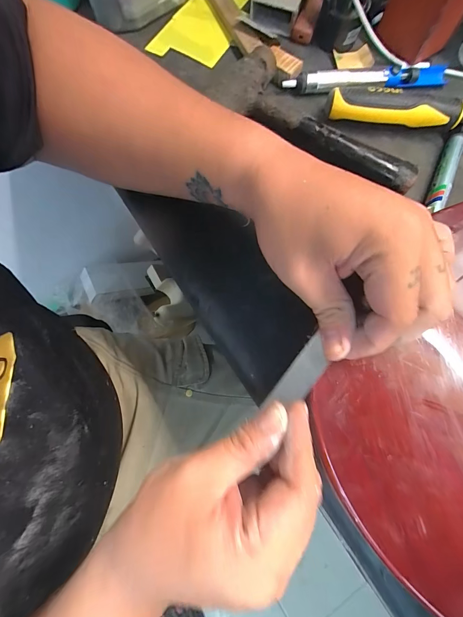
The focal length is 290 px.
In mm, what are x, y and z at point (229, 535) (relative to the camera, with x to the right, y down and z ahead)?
(-1, 110, 143)

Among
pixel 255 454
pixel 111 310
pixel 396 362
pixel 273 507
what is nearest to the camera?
pixel 273 507

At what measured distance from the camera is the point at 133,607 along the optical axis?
0.174 m

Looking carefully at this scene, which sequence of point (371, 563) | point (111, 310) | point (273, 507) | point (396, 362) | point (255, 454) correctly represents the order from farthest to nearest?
point (111, 310)
point (371, 563)
point (396, 362)
point (255, 454)
point (273, 507)

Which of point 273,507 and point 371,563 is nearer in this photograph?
point 273,507

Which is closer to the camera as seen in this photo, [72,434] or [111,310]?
[72,434]

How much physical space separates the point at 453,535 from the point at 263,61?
1.282 feet

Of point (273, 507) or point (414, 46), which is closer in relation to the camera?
point (273, 507)

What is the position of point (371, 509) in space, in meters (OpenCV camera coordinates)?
(0.081, 0.116, 0.169)

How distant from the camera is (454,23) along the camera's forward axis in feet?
1.026

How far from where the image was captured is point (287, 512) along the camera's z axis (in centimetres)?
14.5

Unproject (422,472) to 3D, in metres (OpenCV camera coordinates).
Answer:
(0.113, 0.097, 0.173)

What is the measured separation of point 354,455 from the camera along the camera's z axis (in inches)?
7.00

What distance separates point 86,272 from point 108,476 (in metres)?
0.634

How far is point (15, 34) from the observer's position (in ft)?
0.615

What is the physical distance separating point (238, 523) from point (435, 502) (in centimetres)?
11.6

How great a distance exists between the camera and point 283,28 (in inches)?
12.89

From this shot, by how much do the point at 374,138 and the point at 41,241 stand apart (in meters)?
0.843

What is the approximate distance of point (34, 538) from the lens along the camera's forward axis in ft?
0.720

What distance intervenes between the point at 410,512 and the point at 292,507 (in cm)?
7.6

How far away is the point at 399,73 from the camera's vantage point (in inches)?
12.22

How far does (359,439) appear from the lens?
18.0 centimetres

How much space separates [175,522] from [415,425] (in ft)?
0.493
